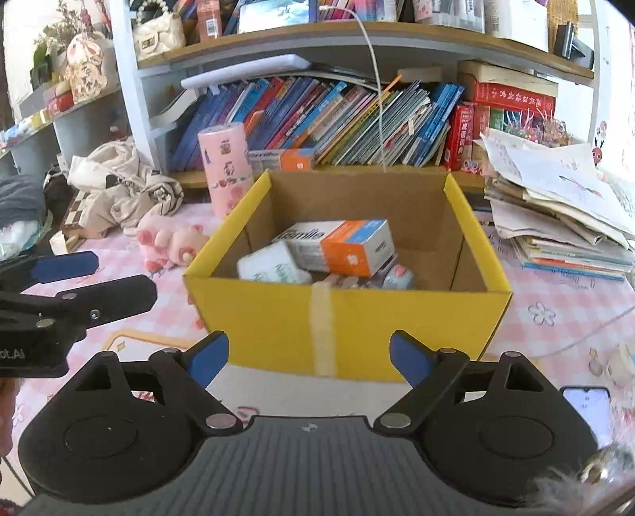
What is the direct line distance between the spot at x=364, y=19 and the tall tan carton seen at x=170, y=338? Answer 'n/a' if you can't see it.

n/a

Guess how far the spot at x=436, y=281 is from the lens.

about 34.9 cm

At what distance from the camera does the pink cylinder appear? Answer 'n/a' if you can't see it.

about 46.0 cm

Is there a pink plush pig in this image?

yes

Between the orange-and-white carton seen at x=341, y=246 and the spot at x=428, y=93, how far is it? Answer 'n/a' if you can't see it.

about 40.0 cm

